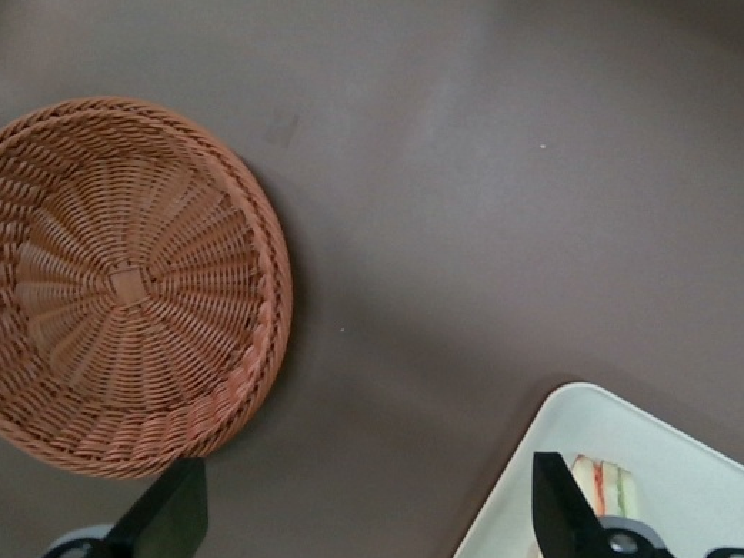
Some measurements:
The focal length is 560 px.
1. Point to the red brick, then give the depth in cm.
There isn't a red brick in this view.
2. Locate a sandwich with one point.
(606, 484)
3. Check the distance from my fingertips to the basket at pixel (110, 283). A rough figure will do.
39 centimeters in a straight line.
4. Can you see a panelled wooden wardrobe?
no
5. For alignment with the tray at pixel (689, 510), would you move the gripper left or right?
Pretty sure it's right.
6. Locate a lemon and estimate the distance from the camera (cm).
I don't see any lemon in this image.
